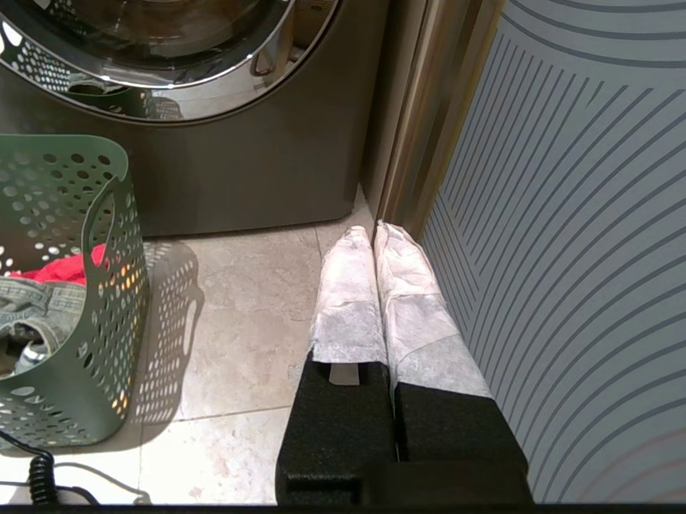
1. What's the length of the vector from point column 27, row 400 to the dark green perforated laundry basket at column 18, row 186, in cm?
Approx. 38.0 centimeters.
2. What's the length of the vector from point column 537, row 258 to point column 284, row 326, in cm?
Approx. 59.3 centimeters.
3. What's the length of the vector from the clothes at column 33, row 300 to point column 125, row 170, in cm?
Approx. 22.2 centimeters.
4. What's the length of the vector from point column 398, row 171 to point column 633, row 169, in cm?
Approx. 16.7 centimeters.
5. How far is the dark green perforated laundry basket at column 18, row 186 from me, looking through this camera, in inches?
Approx. 27.6 inches.
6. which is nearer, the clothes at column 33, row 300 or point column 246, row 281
The clothes at column 33, row 300.
